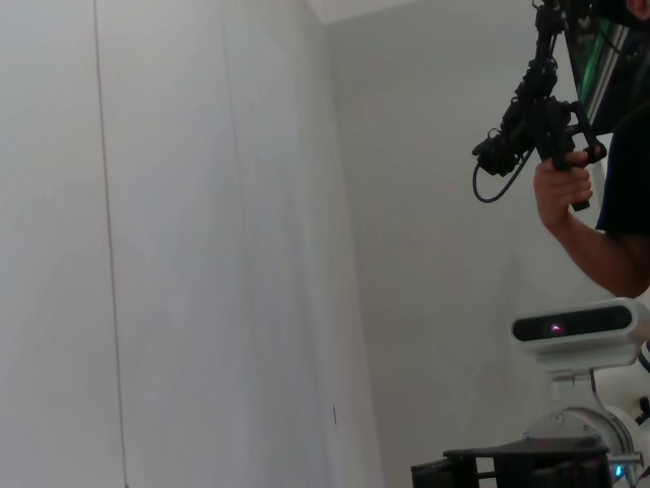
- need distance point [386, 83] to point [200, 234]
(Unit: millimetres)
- approximately 1024 mm
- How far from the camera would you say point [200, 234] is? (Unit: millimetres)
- approximately 871 mm
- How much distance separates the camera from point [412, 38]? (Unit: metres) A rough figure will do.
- approximately 1.73 m
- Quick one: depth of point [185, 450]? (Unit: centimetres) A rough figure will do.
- approximately 75 cm
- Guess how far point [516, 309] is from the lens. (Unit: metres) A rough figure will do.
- approximately 1.50 m
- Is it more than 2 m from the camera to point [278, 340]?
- no
